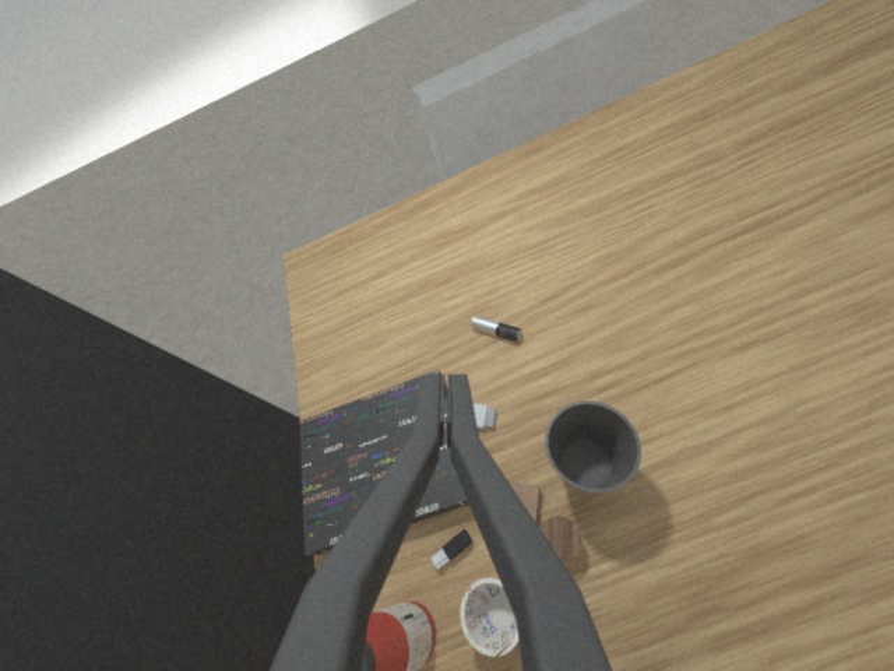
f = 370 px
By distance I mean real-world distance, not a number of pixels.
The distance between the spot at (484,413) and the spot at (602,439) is 0.13 m.
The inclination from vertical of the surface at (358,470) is 90°.
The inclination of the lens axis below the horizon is 57°.
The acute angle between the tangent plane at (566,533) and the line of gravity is 90°.
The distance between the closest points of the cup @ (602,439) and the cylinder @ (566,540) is 0.03 m.
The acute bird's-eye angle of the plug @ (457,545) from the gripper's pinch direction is 36°.
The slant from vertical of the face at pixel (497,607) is 90°.
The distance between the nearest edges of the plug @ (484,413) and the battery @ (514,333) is 0.09 m.
